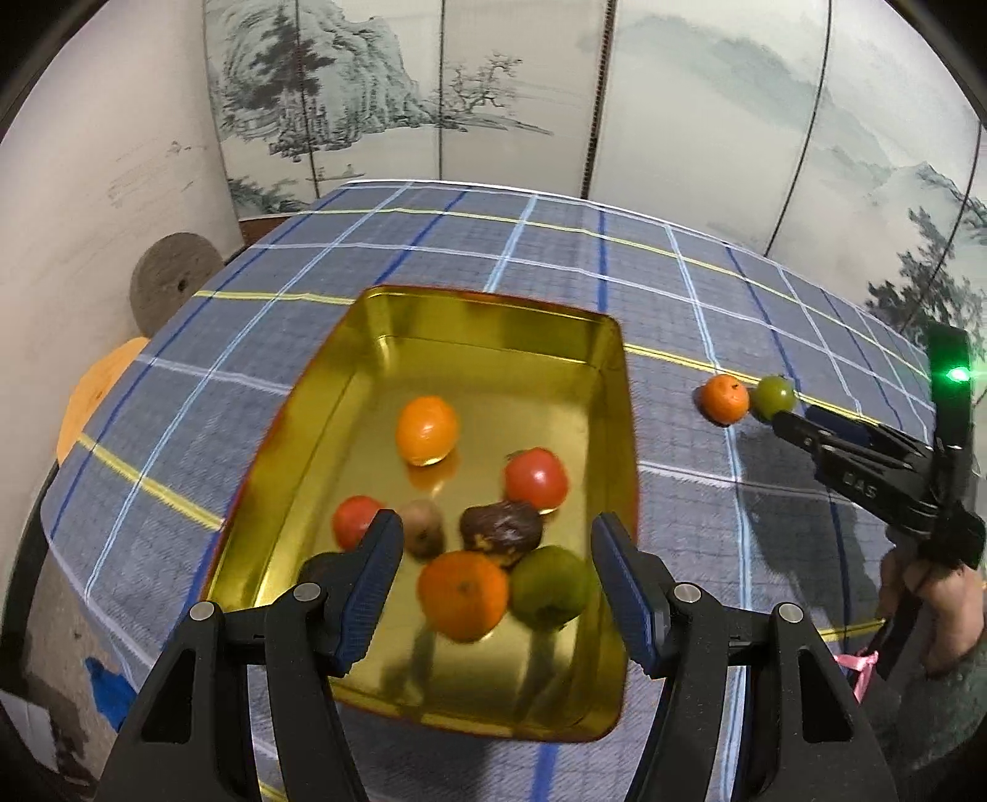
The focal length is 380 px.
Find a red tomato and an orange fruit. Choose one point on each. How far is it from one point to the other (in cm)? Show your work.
Red tomato: pixel (536, 477), depth ≈ 18.3 cm
Orange fruit: pixel (464, 591), depth ≈ 14.3 cm
Difference across the image ≈ 5.3 cm
Depth difference = 18.3 − 14.3 = 4.0 cm
Total distance = √(difference across the image² + depth difference²) = √(5.3² + 4.0²) = 6.6 cm
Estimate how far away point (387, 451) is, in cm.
22.0
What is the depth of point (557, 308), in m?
0.239
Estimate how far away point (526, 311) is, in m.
0.245
